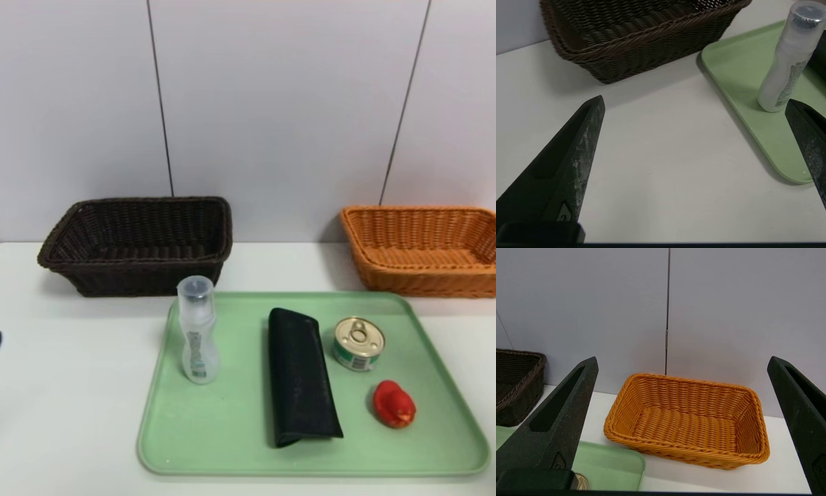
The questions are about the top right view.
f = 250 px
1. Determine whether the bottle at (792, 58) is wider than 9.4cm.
no
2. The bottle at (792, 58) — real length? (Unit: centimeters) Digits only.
15.0
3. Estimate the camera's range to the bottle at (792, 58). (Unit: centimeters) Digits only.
26.8
